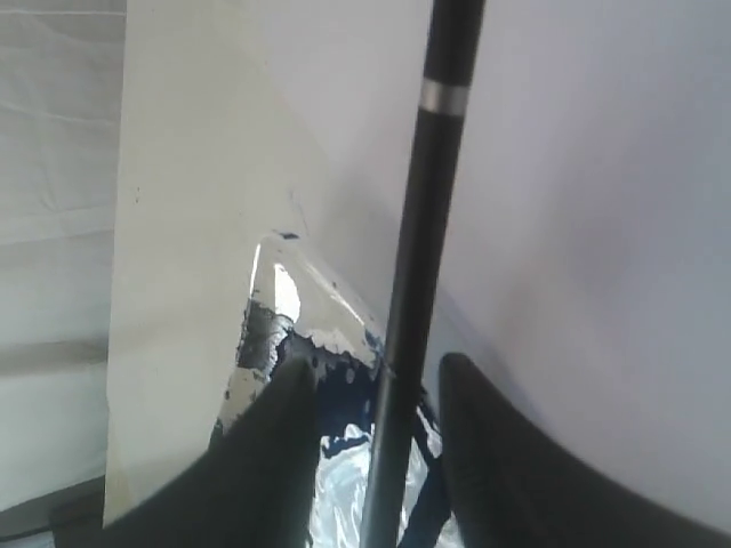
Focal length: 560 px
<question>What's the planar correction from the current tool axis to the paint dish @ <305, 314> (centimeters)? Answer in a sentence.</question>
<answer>It's 2.6 centimetres to the left and 3.8 centimetres down.</answer>
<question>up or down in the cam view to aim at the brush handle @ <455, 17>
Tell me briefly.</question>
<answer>Up, toward the brush handle @ <455, 17>.</answer>
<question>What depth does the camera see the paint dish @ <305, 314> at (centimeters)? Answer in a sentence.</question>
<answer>It's about 24.5 centimetres away.</answer>
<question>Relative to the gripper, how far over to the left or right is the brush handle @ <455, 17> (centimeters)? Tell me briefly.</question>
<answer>1.5 centimetres to the right.</answer>
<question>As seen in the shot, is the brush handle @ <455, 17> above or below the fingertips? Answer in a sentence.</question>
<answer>In the shot, the brush handle @ <455, 17> is above the fingertips.</answer>
